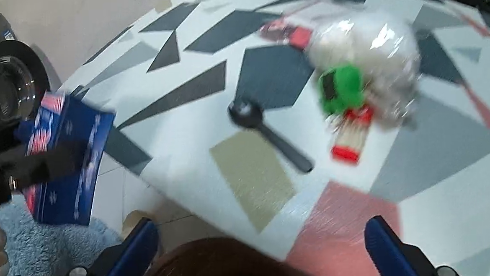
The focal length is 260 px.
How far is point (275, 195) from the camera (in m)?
0.187
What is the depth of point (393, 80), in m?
0.197
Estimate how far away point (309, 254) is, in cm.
16.0
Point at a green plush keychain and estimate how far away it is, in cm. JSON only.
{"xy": [340, 84], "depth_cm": 19.6}
